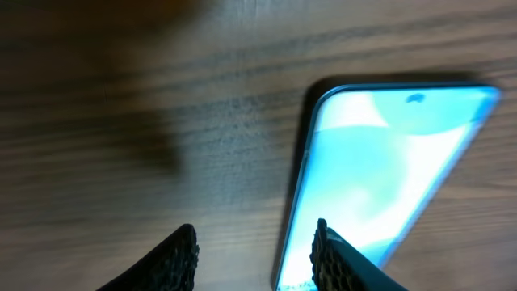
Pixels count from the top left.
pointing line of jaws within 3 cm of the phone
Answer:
nope
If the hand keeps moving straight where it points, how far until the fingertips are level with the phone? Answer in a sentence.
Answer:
I'd say 2.3 cm.
